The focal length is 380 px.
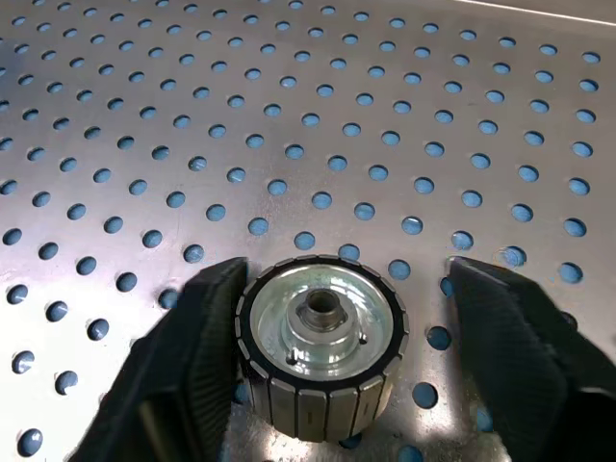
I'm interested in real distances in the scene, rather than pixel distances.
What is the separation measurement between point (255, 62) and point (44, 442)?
14.6 centimetres

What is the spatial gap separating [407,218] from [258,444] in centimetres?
7.7

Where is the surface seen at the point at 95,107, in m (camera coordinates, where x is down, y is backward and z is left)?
(-0.050, -0.152, 0.084)

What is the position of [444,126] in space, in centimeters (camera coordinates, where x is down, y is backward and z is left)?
(-3.8, -13.7, -5.1)

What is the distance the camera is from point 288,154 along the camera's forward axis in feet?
0.44

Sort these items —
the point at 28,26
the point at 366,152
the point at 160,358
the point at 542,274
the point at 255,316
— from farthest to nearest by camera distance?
1. the point at 28,26
2. the point at 366,152
3. the point at 542,274
4. the point at 255,316
5. the point at 160,358

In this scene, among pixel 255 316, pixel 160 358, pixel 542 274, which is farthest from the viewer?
pixel 542 274

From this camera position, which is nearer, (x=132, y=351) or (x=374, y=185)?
(x=132, y=351)

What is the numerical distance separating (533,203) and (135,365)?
0.395ft

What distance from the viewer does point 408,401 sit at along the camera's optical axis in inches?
3.78

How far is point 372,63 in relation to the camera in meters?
0.15

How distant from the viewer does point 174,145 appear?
139 mm

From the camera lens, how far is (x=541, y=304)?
7.2cm

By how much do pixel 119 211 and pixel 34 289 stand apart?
34 millimetres

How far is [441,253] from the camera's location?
114mm

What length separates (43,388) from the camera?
101 millimetres

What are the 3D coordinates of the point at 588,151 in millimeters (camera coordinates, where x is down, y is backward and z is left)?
(-27, -130, -98)

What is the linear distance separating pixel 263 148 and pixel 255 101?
2.5 cm

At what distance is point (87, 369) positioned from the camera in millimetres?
103

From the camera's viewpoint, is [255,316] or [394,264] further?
[394,264]

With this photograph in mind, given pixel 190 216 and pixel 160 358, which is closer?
pixel 160 358

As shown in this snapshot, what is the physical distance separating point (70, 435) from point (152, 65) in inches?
5.52

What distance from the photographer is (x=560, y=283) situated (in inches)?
4.26
